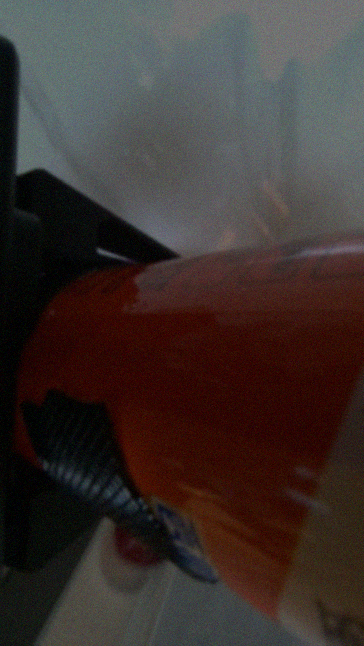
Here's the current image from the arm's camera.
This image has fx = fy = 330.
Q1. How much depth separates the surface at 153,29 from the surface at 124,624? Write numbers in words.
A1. One hundred sixty-two millimetres.

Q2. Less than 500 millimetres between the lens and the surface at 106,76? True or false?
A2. True.

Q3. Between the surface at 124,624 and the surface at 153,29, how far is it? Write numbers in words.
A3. Six hundred ninety millimetres.

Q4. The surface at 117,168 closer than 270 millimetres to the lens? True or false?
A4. False.

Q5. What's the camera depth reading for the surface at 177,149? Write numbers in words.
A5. Three hundred thirty-three millimetres.

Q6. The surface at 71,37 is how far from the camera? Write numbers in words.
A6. Three hundred ten millimetres.

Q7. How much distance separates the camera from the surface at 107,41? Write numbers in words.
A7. Three hundred one millimetres.

